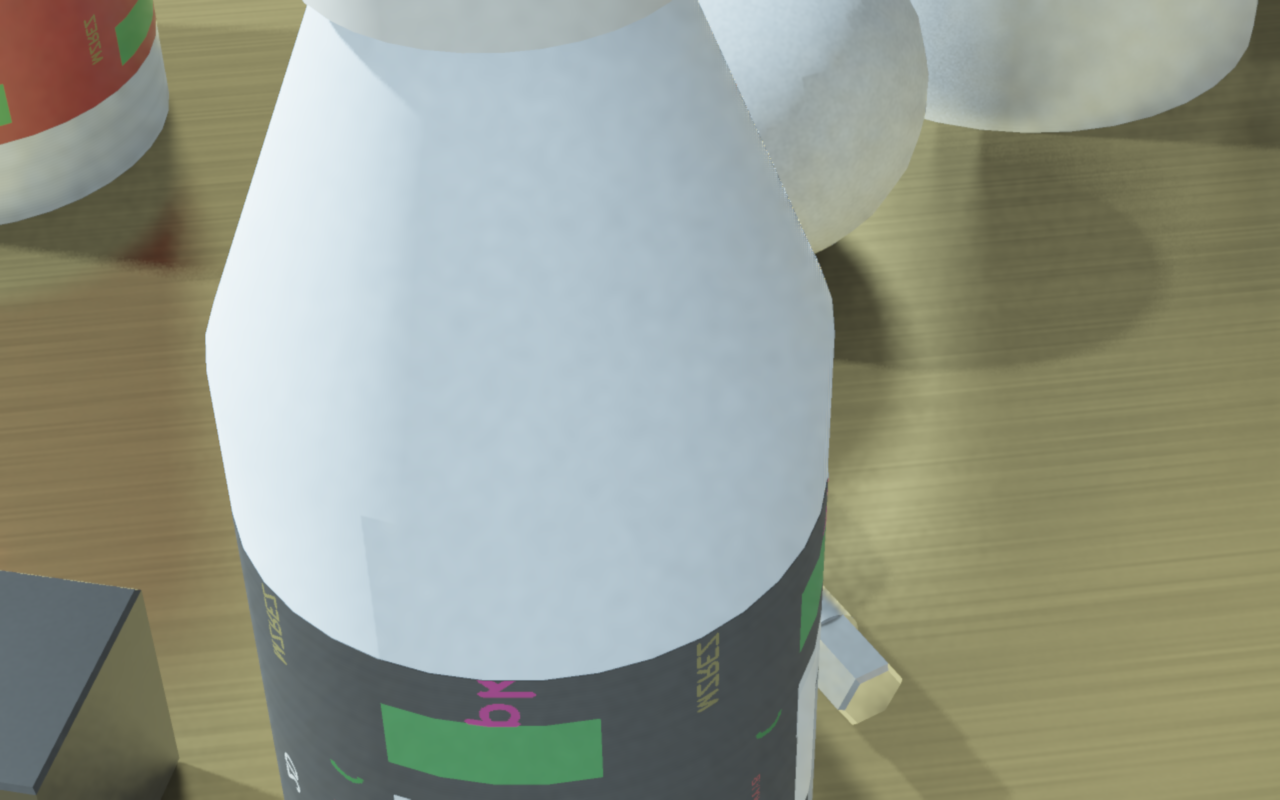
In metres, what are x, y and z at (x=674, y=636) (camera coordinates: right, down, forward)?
(0.003, 0.018, 0.175)

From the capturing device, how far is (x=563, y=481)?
162mm

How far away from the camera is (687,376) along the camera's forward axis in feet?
0.54

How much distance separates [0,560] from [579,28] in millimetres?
192

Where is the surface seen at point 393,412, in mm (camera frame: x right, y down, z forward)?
(-17, 1, 162)

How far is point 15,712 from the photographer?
0.25m

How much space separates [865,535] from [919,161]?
9.1 cm

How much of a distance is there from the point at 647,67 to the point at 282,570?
0.05 metres

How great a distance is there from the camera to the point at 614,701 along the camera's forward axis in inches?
6.94

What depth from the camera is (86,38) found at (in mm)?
365

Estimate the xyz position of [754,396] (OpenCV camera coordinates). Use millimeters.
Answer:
(8, 0, 168)

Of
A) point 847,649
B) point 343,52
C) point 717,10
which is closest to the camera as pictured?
point 343,52

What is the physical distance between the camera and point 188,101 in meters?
0.40

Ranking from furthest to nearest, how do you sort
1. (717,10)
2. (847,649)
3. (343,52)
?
(717,10) > (847,649) > (343,52)

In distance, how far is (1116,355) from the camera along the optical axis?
344mm

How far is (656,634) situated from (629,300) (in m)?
0.03

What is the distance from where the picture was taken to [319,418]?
165 millimetres

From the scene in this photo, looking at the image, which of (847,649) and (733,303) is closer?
(733,303)

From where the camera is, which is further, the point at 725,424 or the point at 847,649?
the point at 847,649

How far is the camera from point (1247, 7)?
1.302 feet

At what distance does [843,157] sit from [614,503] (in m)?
0.17

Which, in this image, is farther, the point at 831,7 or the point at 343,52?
the point at 831,7

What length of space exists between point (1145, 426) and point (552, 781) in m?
0.17
